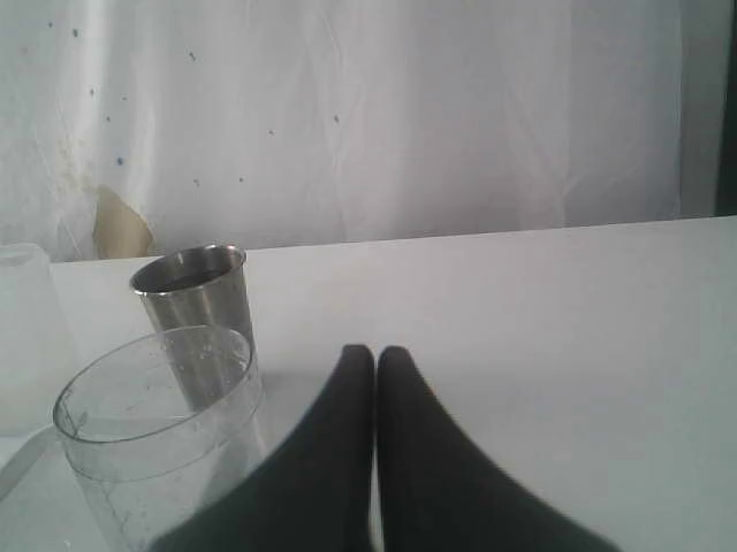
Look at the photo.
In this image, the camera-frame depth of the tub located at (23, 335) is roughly 47.3 centimetres.
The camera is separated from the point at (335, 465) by 7.4 centimetres.
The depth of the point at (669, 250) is 63.4 centimetres.
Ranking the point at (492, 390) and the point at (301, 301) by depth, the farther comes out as the point at (301, 301).
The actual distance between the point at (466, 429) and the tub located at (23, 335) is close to 36.5 centimetres.
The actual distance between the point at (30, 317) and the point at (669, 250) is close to 63.7 centimetres.
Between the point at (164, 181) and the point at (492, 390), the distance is 69.4 centimetres.
